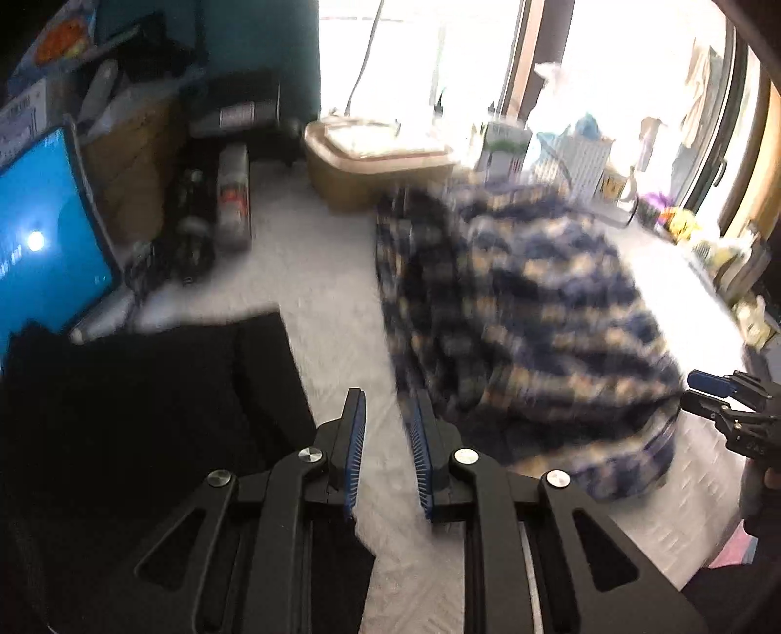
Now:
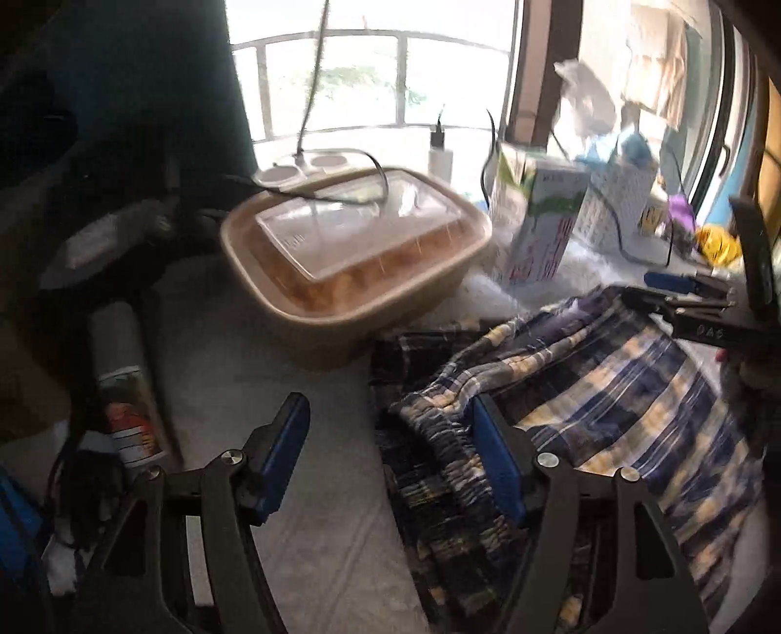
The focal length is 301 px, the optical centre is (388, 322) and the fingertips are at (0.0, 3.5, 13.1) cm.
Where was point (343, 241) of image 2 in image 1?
[372, 145]
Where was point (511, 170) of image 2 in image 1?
[475, 125]
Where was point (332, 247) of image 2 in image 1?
[365, 146]
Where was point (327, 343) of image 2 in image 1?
[356, 190]
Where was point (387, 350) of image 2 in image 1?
[390, 197]
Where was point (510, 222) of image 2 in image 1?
[474, 156]
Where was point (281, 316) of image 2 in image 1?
[335, 166]
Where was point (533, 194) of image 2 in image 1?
[486, 138]
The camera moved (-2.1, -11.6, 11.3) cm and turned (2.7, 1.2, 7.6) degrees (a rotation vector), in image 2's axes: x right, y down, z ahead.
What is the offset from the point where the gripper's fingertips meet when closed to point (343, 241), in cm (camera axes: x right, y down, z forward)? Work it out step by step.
Match in image 1: (372, 145)
Lens distortion: too large to triangulate
Estimated depth ≈ 15.5 cm
Right of the camera ≈ -2.4 cm
Down from the camera ≈ -4.3 cm
Offset = (right, down, depth) - fingertips = (-2.4, -4.3, 15.5) - (0.0, 3.5, 13.1) = (-2.4, -7.8, 2.4) cm
Would closing now pinch that exact spot? no
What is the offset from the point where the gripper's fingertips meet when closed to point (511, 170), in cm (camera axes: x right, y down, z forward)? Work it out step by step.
Match in image 1: (475, 125)
Lens distortion: noticeable, but triangulation still works here
Corrected for the turn = (475, 125) rotated by (-2.7, -1.2, -7.6) degrees = (441, 137)
Parallax in x = 441 - 511 = -70 px
Pixels from centre = 441 - 388 = 53 px
Depth = (focal length * move right - pixels from centre * move ahead) / parallax = (301 * (-2.1) - 53 * 11.3) / (-70) = (-632.1 - 598.9) / (-70) = -1231 / (-70) = 17.6 cm
Right of the camera ≈ 8.4 cm
Down from the camera ≈ -10.5 cm
Offset = (right, down, depth) - fingertips = (8.4, -10.5, 17.6) - (0.0, 3.5, 13.1) = (8.4, -14.0, 4.5) cm
Would closing now pinch that exact spot? no
